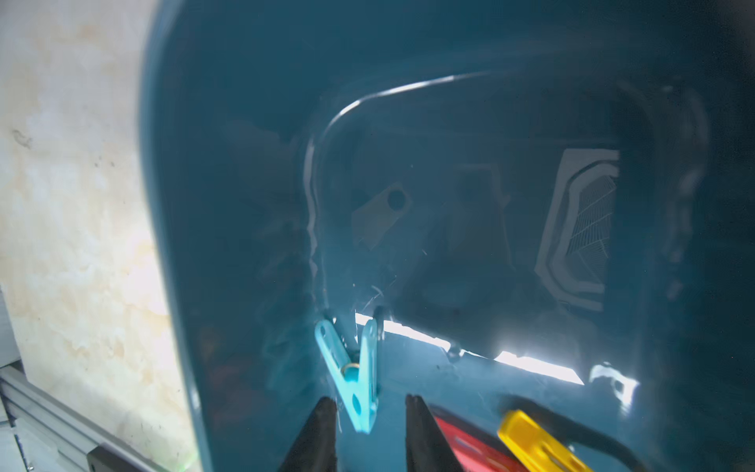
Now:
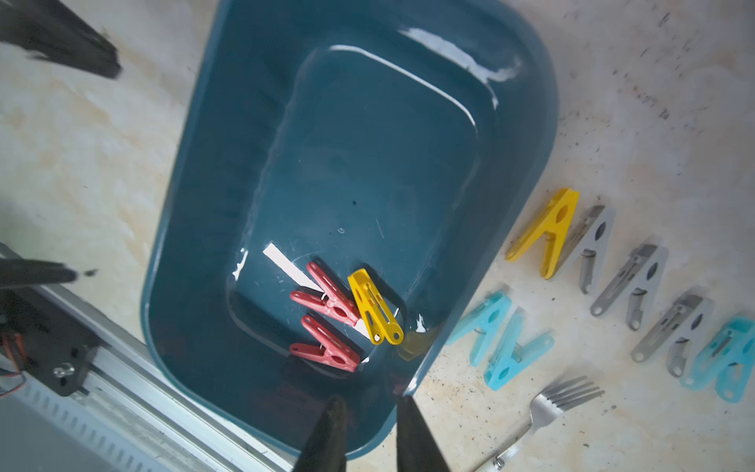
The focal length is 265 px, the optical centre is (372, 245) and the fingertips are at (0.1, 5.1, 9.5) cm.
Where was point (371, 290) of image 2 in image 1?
[556, 454]
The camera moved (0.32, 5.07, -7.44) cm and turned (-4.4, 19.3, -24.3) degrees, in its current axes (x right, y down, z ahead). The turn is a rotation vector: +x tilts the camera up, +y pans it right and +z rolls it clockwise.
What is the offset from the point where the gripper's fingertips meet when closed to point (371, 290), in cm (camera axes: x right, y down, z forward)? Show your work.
Same point in image 1: (556, 454)
Lens distortion: small
With the camera's turn undone = (556, 454) rotated by (4.4, -19.3, 24.3) degrees = (364, 435)
Parallax in y = 435 − 290 = 145 px
Pixels from centre = 435 − 245 = 190 px
Depth = (focal length × move down − pixels from centre × move ahead) ÷ parallax = (265 × 5.07 − 190 × (-7.44)) ÷ 145 = (1343.55 − (-1413.6)) ÷ 145 = 2757.15 ÷ 145 = 19.0 cm
Right of the camera ≈ 0.0 cm
Down from the camera ≈ 3.0 cm
From the fingertips = (right, down, depth) − fingertips = (0.0, 3.0, 19.0) − (0.1, 5.1, 9.5) = (-0.1, -2.1, 9.5) cm
Would closing now pinch that exact spot? no
